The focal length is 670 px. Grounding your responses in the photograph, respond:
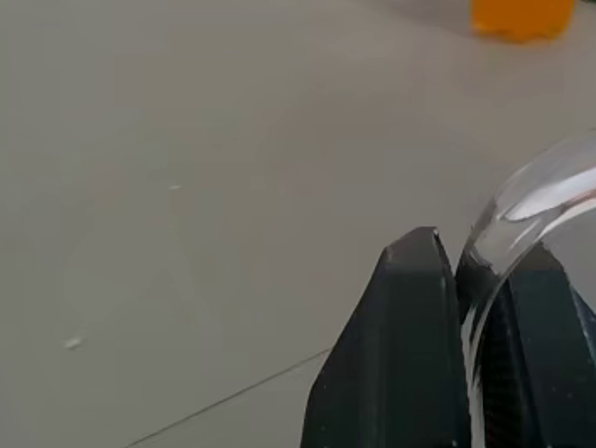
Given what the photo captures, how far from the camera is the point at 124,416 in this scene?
0.563 ft

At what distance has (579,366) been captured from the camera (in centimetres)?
6.4

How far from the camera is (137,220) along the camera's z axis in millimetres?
242

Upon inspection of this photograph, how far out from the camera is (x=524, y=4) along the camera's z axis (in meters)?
0.358

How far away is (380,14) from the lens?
1.403 ft

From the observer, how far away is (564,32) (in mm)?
388

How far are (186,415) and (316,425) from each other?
112 millimetres

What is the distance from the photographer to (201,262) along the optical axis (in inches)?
8.64

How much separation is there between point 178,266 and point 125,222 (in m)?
0.035

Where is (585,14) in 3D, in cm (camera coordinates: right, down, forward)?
(19.2, -14.1, 41.9)

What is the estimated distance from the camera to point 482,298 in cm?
7.7

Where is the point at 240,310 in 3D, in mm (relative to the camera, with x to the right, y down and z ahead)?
(-16, 25, 200)

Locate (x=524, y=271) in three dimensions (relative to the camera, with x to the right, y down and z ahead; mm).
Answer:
(26, 6, 75)

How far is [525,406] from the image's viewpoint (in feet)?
0.202
